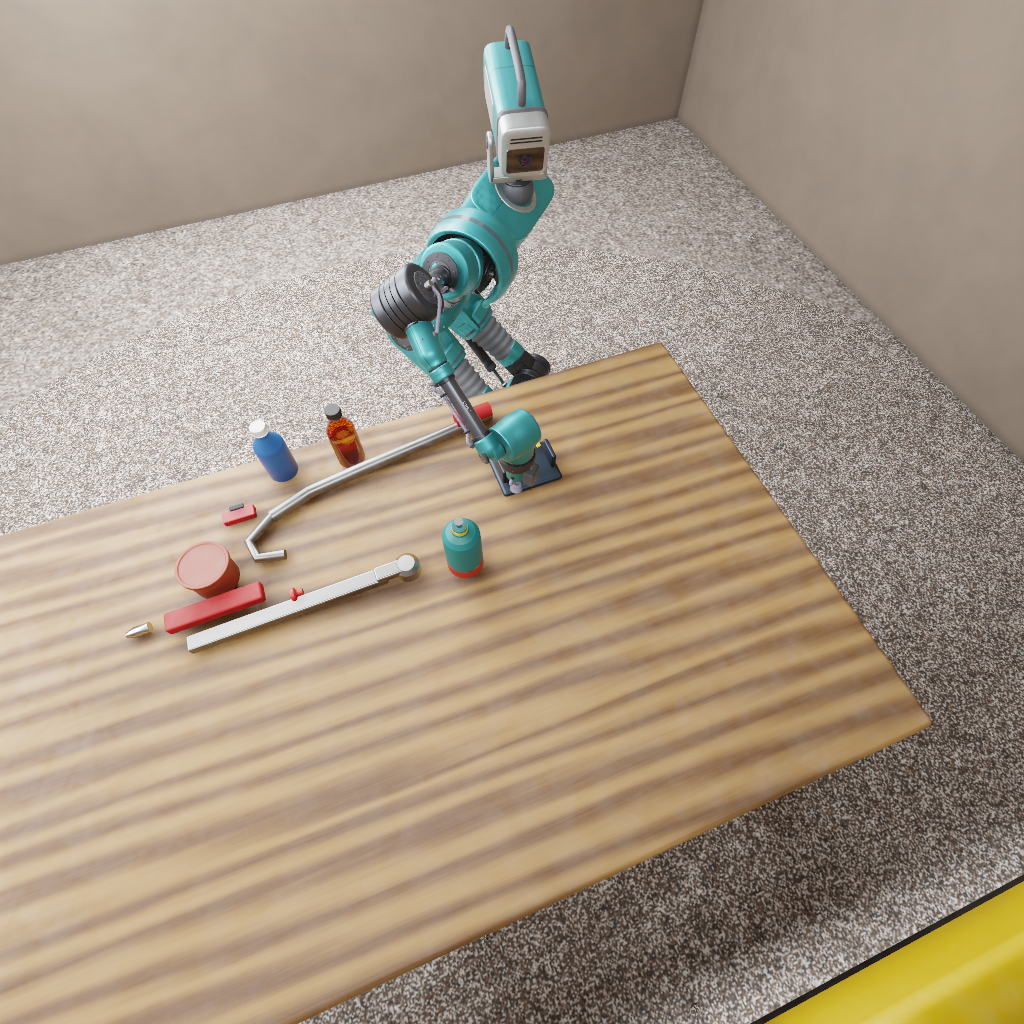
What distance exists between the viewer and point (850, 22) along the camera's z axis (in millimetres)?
2250

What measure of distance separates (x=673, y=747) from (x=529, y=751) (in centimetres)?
23.4

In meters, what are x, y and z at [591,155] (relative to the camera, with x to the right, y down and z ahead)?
(0.437, -1.959, 3.188)

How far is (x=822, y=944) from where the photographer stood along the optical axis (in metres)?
1.44

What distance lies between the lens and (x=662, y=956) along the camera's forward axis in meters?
1.43

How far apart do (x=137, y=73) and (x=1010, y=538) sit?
12.344ft

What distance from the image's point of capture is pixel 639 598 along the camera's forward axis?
3.512 feet

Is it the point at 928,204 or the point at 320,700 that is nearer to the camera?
the point at 320,700

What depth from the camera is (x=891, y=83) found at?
2.18 m

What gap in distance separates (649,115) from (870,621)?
9.868 feet

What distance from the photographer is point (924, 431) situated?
2237mm

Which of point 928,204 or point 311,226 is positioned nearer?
point 928,204

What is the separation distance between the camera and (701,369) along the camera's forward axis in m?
2.40

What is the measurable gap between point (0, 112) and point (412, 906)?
3218 millimetres

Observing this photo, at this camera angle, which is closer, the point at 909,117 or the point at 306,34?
the point at 909,117

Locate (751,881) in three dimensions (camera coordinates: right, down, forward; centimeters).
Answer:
(62.3, 96.1, 150.8)

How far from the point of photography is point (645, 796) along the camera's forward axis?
2.974 feet

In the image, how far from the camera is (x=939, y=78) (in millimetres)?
2019

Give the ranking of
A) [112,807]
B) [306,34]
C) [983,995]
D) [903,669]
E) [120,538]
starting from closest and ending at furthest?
[983,995] < [112,807] < [120,538] < [903,669] < [306,34]

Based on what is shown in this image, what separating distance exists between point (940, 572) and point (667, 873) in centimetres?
133.7

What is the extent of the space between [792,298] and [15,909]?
3.07 m

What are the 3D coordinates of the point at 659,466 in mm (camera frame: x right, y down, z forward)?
(309, -95, 1217)

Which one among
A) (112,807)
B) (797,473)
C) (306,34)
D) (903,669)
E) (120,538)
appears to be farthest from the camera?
(306,34)
